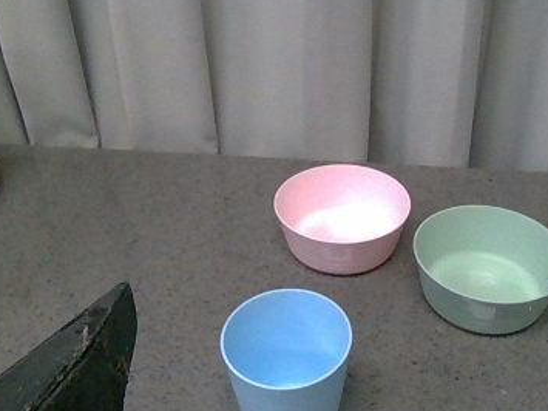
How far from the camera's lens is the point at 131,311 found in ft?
0.337

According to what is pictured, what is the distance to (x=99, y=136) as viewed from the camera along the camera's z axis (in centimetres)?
74.8

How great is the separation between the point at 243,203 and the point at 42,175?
23.3 cm

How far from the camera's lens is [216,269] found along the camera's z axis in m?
0.549

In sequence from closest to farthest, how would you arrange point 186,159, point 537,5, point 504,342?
point 504,342 → point 537,5 → point 186,159

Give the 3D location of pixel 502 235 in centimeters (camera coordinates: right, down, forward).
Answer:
(19.9, 2.6, 52.3)

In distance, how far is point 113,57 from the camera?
0.673 m

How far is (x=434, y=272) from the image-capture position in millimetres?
519

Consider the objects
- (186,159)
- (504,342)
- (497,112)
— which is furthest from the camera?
(186,159)

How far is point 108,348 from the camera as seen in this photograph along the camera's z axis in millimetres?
91

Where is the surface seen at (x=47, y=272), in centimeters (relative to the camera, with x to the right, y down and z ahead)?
(-19.8, 5.8, 56.0)

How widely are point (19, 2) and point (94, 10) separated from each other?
0.072m

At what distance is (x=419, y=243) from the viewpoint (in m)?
0.502

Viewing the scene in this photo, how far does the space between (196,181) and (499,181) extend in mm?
327

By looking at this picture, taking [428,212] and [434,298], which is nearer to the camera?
[434,298]

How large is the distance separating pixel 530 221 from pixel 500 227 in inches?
1.06

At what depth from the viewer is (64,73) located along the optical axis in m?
0.680

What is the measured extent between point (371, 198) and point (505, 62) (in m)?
0.217

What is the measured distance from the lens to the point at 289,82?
0.648 m

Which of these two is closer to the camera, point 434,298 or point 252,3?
point 434,298

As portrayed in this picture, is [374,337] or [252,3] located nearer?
[374,337]

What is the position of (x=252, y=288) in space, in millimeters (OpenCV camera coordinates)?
(-17, 69, 528)

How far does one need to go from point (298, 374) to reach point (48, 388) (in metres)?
0.367
